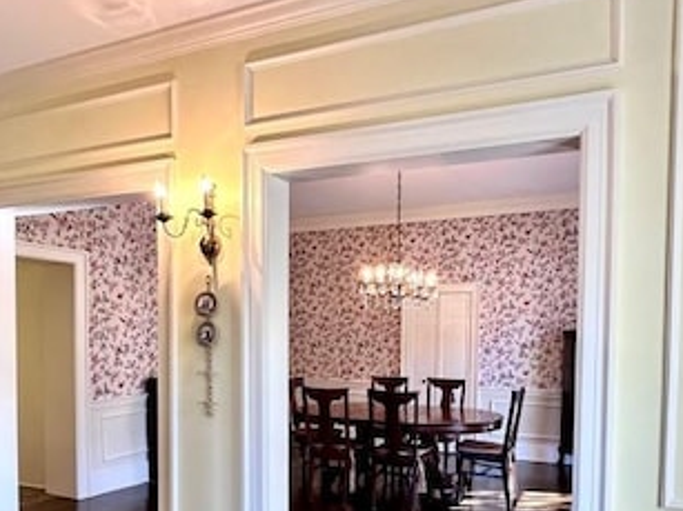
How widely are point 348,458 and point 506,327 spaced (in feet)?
9.51

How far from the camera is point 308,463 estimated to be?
545cm

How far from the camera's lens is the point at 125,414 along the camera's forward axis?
5746 mm

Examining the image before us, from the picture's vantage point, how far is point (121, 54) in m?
3.17

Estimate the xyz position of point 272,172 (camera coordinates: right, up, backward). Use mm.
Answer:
(-291, 328, -2761)

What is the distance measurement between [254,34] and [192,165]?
0.62m

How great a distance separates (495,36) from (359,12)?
582 millimetres

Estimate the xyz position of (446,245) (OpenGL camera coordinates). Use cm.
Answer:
(126, 6, -757)

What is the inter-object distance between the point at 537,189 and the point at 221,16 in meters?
4.69

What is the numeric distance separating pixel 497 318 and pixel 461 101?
16.8 ft

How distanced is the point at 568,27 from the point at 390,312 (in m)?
5.67

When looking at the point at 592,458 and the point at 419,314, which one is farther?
the point at 419,314

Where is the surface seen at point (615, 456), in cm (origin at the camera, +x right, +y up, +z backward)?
(93, -69, -200)

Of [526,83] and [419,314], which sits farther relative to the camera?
[419,314]

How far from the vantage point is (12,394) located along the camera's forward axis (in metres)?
3.68

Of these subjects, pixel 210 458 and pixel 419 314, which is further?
pixel 419 314

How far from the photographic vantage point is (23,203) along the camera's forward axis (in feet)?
11.4

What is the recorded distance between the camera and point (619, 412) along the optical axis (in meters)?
2.02

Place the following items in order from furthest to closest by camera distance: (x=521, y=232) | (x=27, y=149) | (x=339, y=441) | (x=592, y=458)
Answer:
(x=521, y=232) > (x=339, y=441) > (x=27, y=149) > (x=592, y=458)

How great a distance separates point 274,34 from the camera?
2.85 m

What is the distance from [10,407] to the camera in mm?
3660

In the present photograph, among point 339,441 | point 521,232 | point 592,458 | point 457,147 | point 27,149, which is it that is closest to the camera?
point 592,458

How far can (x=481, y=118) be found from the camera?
2355 millimetres
